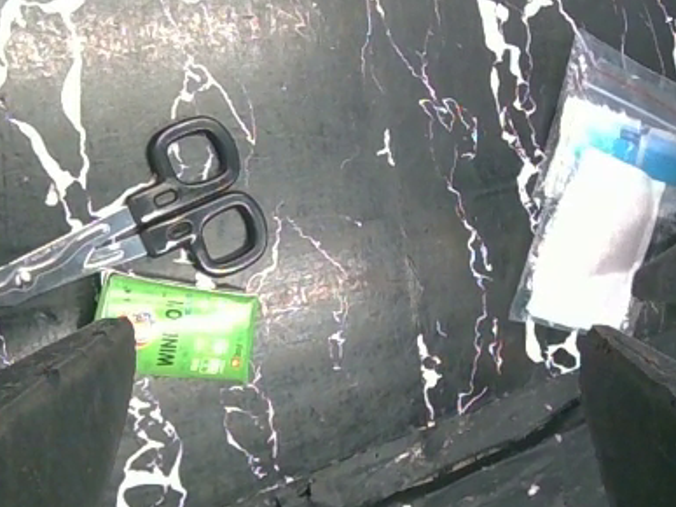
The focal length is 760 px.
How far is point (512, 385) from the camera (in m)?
0.38
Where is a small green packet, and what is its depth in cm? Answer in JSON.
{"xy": [196, 324], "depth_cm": 27.6}
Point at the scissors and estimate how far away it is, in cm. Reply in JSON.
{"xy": [165, 212], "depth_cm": 28.6}
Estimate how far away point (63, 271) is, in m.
0.27
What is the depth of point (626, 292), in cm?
40.7
